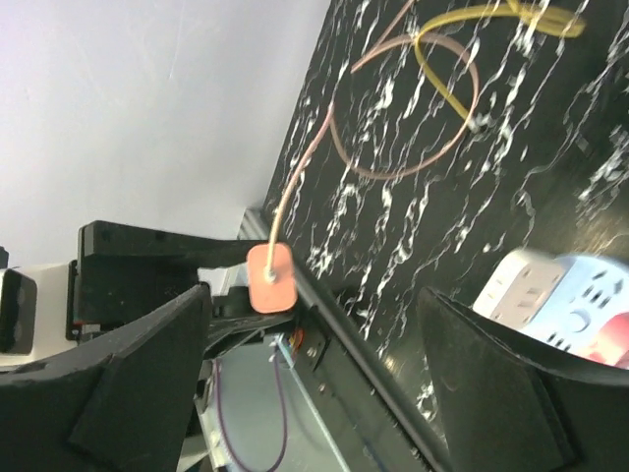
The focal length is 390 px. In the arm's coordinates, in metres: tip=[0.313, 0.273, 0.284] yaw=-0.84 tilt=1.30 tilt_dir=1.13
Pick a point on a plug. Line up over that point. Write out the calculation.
Plug: pixel (527, 275)
Going straight down, the gripper lands at: (578, 304)
Error right in the picture ≈ -0.013 m
Error up in the picture ≈ 0.020 m
Picture right, in the arm's axes = (cos(yaw), sin(yaw)) = (cos(-0.84), sin(-0.84)) = (0.667, -0.745)
Picture up, in the arm's axes = (-sin(yaw), cos(yaw)) = (0.745, 0.667)
Move = error right * picture right + error up * picture up = -0.013 * (0.667, -0.745) + 0.020 * (0.745, 0.667) = (0.006, 0.023) m
Goal = tip + move = (0.313, 0.273) + (0.006, 0.023) = (0.319, 0.296) m
Distance to move = sqrt(0.006^2 + 0.023^2) = 0.024 m
Already lined up (within 0.02 m)? 0.024 >= 0.02, so no
